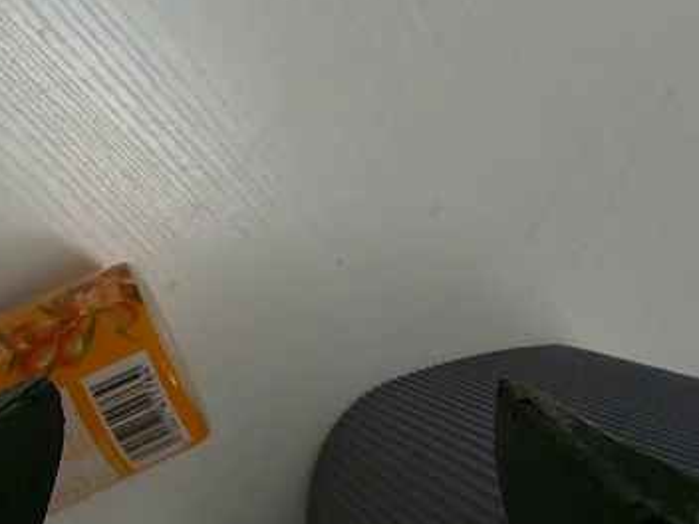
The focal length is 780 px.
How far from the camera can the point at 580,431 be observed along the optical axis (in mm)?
115

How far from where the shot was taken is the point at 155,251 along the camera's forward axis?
0.287m

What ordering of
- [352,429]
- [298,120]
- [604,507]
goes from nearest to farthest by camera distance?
[604,507], [298,120], [352,429]

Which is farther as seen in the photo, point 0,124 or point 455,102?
point 455,102

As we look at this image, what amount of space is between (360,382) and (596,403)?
0.336 ft

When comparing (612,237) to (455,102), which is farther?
(612,237)

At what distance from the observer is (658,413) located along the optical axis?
0.936 ft

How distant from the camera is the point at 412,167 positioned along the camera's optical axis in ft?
1.131

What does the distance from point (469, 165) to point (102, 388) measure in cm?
20.9

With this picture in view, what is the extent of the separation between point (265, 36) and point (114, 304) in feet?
0.421

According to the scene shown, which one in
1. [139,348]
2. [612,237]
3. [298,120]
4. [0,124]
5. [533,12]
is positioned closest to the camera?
[139,348]

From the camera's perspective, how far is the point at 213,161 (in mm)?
294

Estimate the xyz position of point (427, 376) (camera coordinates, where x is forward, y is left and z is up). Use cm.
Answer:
(35.8, -3.5, -5.3)

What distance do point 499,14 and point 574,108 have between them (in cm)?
6.6

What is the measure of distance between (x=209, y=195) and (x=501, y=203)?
149 mm

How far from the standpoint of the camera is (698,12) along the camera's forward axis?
0.430m

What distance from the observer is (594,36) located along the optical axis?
391 millimetres

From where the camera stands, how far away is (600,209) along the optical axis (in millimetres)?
416

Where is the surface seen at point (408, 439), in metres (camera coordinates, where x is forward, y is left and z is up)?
(0.310, -0.023, -0.071)

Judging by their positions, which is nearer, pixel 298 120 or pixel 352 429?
pixel 298 120

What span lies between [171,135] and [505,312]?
0.191 metres

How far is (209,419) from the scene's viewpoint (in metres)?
0.311

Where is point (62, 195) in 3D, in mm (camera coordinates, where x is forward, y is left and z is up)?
(266, 99, 23)
